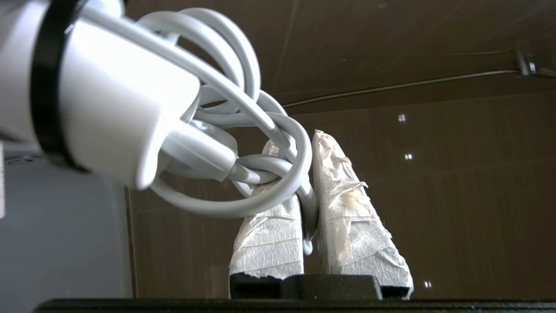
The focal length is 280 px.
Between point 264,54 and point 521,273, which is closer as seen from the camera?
point 264,54

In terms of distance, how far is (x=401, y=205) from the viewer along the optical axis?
46.03 inches

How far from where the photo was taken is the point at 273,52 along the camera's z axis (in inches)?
22.72

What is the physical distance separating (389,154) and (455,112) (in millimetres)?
371

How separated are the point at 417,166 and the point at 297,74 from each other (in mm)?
775

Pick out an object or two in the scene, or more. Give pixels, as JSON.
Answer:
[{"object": "hair dryer", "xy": [99, 109]}]

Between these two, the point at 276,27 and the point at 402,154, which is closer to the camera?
the point at 276,27

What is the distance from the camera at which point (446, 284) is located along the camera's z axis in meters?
1.18

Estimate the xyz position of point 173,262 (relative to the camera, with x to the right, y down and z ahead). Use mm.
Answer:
(-397, 400, 1062)

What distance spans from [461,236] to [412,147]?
0.44 metres

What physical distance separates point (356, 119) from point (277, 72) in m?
0.58

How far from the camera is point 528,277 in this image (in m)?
1.23

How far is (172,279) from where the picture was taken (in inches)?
41.50

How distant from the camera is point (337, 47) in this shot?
583mm

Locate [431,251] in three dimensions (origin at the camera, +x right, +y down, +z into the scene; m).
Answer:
(0.648, 0.400, 1.175)

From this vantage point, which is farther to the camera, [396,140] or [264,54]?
[396,140]

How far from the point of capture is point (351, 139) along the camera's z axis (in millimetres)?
1165

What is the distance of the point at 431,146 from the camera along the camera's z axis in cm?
120.9
